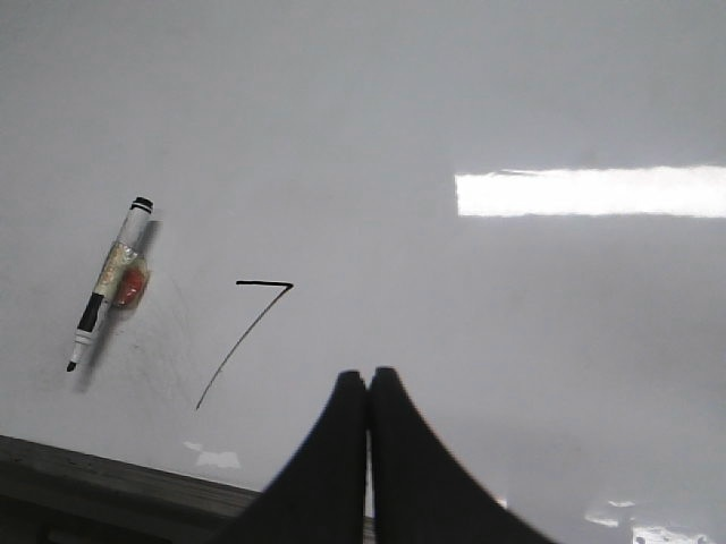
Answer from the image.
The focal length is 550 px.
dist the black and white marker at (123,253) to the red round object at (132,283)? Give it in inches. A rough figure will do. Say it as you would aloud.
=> One inch
